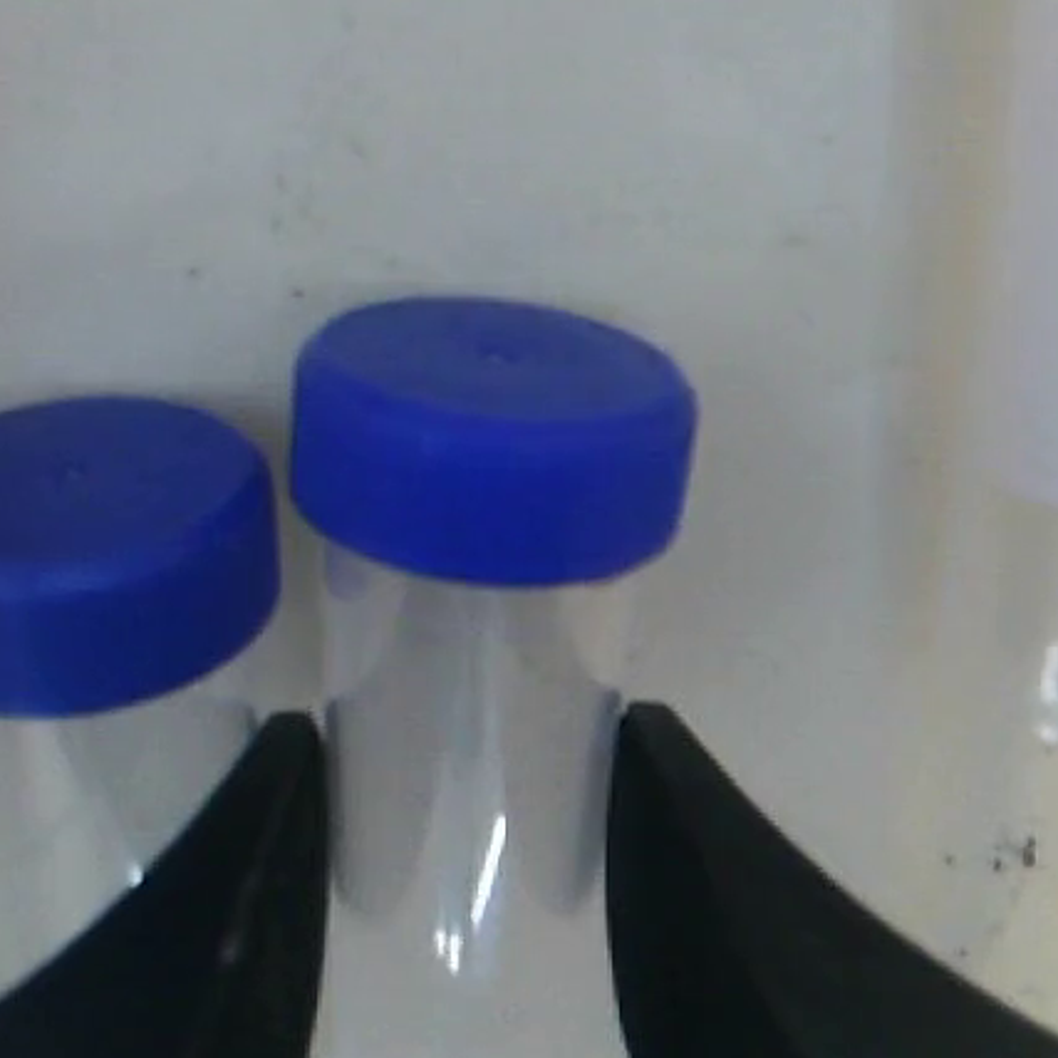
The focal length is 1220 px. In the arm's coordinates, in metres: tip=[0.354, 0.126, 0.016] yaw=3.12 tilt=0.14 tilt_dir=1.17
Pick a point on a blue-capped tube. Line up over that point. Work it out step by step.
Blue-capped tube: pixel (489, 444)
Going straight down, the gripper lands at: (459, 759)
Error right in the image ≈ 0.002 m
Error up in the image ≈ 0.046 m
Image right, in the arm's axes = (cos(yaw), sin(yaw)) = (cos(3.12), sin(3.12)) = (-1.000, 0.022)
Image up, in the arm's axes = (-sin(yaw), cos(yaw)) = (-0.022, -1.000)
Move = error right * image right + error up * image up = 0.002 * (-1.000, 0.022) + 0.046 * (-0.022, -1.000) = (-0.003, -0.046) m
Goal = tip + move = (0.354, 0.126) + (-0.003, -0.046) = (0.351, 0.080) m
Length of the move = sqrt((-0.003)^2 + (-0.046)^2) = 0.046 m
Lined up to begin with (within 0.02 m)? 0.046 >= 0.02, so no
